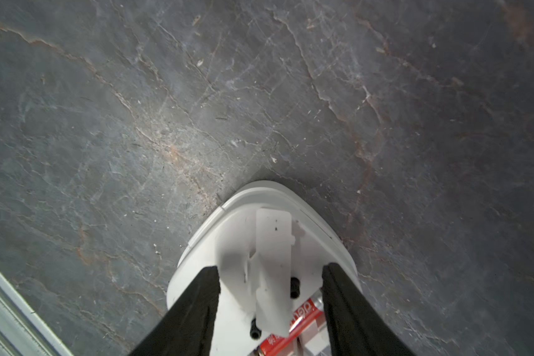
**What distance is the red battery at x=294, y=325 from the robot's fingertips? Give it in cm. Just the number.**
3.9

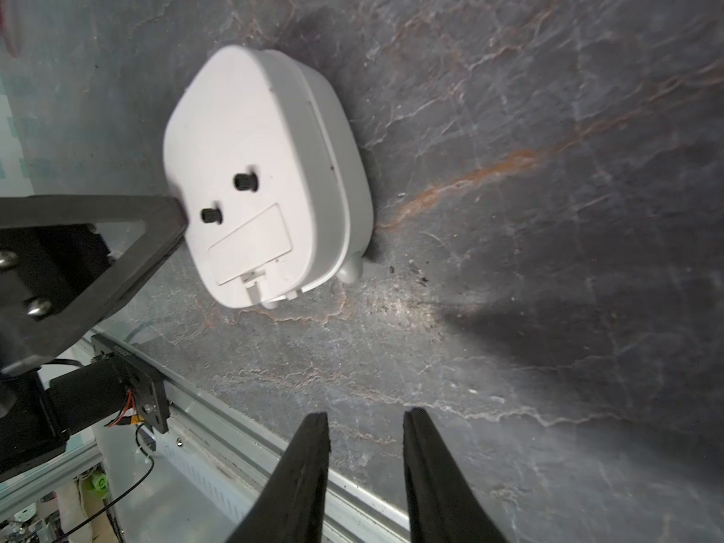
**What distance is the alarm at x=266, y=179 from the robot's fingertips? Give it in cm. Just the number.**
9.1

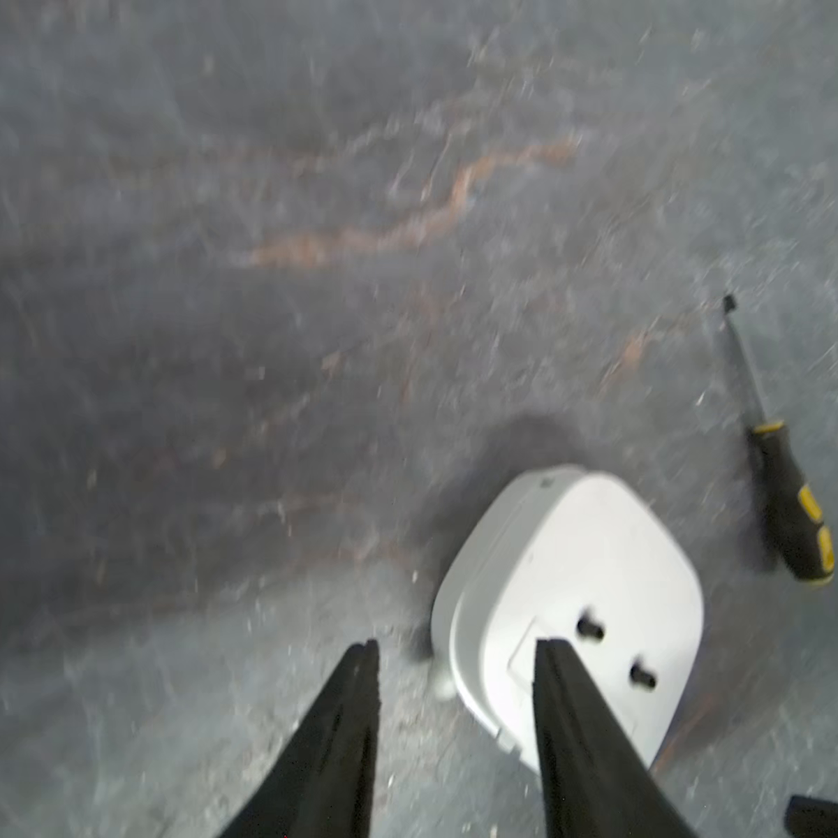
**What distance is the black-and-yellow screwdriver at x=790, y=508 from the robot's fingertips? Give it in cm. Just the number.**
24.5

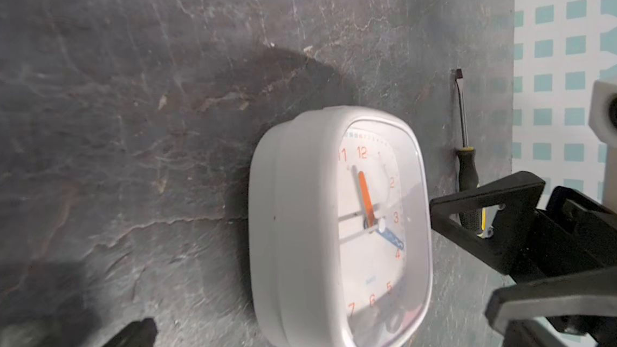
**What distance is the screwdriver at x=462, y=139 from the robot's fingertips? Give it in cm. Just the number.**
31.0

